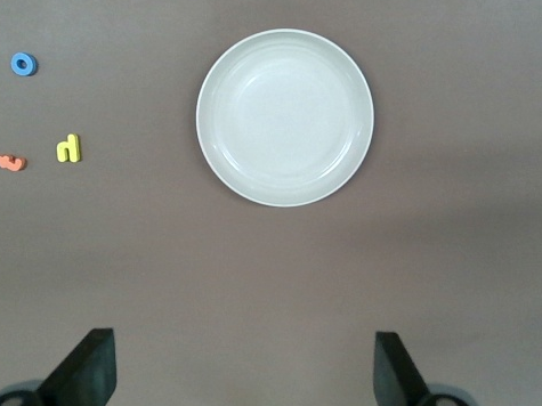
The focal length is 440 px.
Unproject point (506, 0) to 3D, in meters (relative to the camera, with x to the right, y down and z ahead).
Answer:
(0.259, -0.223, 0.467)

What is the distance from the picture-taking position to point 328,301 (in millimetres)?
580

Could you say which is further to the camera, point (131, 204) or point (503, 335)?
point (503, 335)

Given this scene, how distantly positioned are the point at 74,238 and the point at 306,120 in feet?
1.075

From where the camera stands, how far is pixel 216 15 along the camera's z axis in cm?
48.1

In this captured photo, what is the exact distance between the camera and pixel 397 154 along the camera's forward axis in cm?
52.1

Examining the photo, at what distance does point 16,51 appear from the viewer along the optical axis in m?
0.498

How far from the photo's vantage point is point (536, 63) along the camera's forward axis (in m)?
0.485

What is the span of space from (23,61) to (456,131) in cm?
50.7

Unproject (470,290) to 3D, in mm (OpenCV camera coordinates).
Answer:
(258, 112, 570)

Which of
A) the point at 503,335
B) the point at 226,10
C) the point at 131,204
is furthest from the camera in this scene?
the point at 503,335

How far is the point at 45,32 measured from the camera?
49.1 centimetres

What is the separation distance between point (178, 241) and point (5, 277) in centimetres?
23.8

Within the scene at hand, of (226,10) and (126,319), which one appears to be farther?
(126,319)

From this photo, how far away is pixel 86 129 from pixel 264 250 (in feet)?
0.854

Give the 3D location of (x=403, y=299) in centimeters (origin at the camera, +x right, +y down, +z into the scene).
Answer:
(17.2, 12.5, 57.6)

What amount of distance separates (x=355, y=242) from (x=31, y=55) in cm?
44.2

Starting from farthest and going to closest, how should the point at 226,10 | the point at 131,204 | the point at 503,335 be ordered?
the point at 503,335 > the point at 131,204 > the point at 226,10

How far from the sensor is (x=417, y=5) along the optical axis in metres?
0.471

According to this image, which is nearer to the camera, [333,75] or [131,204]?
[333,75]

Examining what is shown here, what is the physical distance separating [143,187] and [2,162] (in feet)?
0.555

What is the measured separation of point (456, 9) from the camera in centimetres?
47.1

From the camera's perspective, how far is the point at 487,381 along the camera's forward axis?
0.608m
